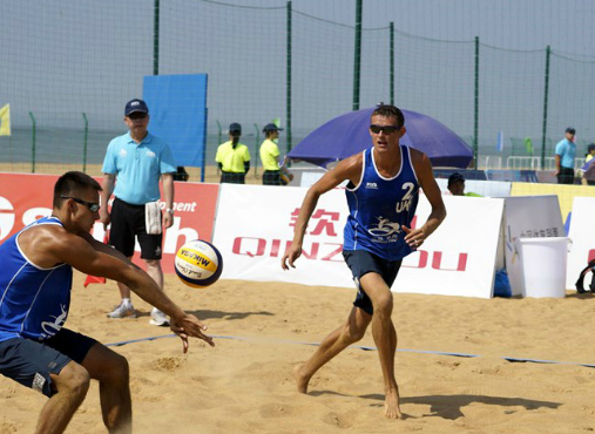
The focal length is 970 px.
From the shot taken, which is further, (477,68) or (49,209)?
(477,68)

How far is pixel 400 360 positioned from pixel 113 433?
3334 millimetres

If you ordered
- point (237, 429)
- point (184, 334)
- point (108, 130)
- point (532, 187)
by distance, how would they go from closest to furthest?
point (184, 334), point (237, 429), point (532, 187), point (108, 130)

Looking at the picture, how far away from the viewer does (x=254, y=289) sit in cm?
1075

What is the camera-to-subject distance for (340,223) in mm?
11194

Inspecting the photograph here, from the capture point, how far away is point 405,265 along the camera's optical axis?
35.4ft

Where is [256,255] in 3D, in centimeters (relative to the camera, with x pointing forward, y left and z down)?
(1140, 48, 45)

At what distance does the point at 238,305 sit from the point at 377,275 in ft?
13.7

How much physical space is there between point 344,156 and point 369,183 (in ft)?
18.0

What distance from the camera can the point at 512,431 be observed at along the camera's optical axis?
5440mm

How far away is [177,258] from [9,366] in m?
1.71

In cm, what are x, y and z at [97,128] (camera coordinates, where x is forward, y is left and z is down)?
(2253, 464, -206)

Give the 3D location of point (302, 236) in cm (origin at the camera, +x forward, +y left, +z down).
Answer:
(599, -3, 12)

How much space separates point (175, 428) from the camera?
516 cm

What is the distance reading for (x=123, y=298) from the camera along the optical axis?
28.7 ft

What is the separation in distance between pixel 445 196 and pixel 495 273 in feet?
3.29

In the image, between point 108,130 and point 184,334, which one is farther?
point 108,130

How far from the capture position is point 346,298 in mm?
10296

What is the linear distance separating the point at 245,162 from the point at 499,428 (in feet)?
36.7

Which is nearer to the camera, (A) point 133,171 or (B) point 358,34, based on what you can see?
(A) point 133,171

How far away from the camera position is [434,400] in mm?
6219

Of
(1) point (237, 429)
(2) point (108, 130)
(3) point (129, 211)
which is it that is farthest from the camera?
(2) point (108, 130)

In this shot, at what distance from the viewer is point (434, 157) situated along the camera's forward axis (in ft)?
37.2
